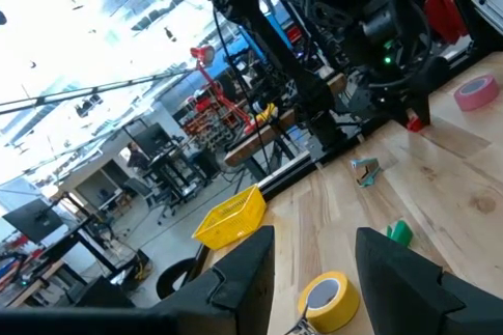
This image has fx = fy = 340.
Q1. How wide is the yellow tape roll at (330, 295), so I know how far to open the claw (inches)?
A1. 2 inches

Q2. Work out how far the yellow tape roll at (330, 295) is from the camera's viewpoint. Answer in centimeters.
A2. 35 centimeters

